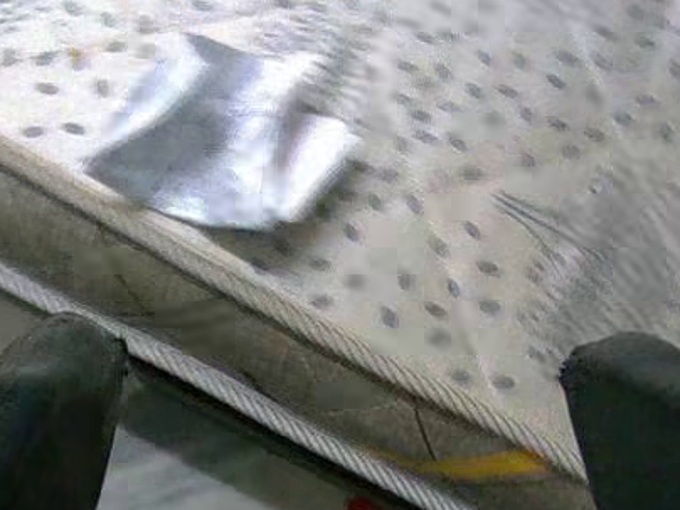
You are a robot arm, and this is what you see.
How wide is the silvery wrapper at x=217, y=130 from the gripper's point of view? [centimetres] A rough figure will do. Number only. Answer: 10
